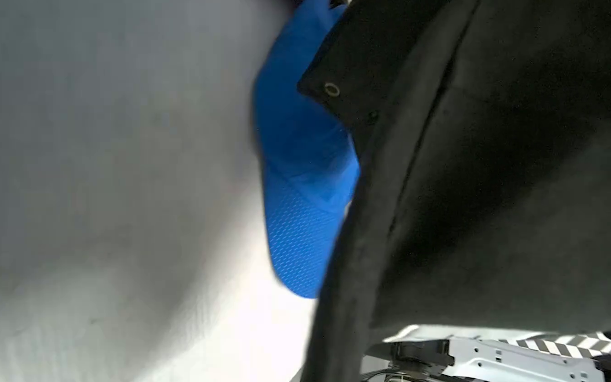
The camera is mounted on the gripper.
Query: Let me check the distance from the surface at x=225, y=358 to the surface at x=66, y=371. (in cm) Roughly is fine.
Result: 12 cm
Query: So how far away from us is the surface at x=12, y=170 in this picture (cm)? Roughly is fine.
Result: 12 cm
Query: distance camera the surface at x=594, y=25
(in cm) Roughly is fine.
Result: 7 cm
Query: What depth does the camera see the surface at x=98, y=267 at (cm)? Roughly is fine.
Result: 15 cm
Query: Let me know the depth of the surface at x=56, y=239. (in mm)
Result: 130 mm
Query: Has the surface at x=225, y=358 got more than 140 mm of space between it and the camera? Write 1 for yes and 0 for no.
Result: 1
